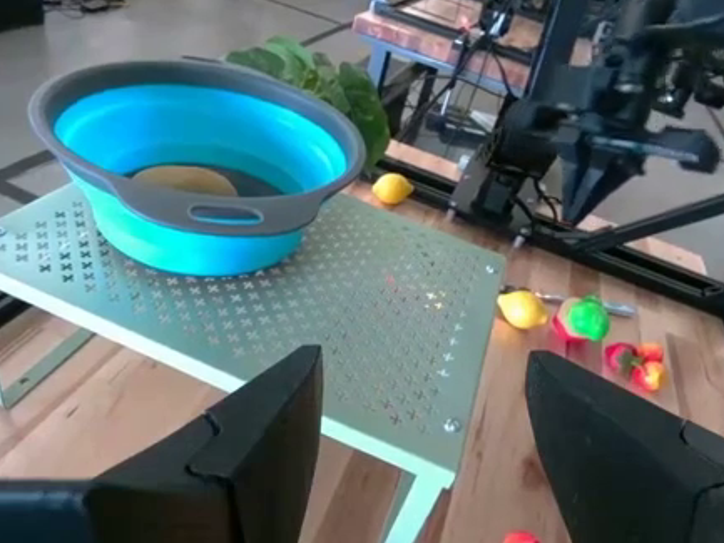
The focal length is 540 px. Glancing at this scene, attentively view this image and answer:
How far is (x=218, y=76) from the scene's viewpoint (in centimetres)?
41.4

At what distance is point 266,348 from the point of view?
1.024ft

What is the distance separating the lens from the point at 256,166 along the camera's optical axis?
429 mm

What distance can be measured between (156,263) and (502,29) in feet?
5.193

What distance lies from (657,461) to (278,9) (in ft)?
16.662

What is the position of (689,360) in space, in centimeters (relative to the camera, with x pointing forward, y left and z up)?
(65.9, -40.9, -11.1)

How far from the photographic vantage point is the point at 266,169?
426 millimetres

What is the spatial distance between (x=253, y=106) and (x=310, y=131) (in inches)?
2.00

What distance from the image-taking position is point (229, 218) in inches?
10.70

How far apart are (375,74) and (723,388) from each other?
1473mm

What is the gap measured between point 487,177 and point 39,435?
618 mm

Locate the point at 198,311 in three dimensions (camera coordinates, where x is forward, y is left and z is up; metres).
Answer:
(0.324, 0.097, -0.024)

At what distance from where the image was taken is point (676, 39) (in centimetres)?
40.0

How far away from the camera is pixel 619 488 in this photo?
0.235 ft

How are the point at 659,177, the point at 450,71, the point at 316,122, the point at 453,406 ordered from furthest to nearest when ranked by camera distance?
the point at 659,177 > the point at 450,71 > the point at 316,122 > the point at 453,406

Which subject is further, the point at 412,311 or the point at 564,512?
the point at 412,311

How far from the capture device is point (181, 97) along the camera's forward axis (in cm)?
41.1

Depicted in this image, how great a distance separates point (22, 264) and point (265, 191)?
0.551ft

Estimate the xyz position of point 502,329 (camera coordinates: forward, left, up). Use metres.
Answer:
(0.625, -0.164, -0.068)

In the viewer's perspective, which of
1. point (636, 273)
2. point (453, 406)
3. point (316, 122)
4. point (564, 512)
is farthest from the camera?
point (636, 273)

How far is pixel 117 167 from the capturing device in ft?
1.278

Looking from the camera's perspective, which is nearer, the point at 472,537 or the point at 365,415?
the point at 365,415

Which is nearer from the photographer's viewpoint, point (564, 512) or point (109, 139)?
point (564, 512)
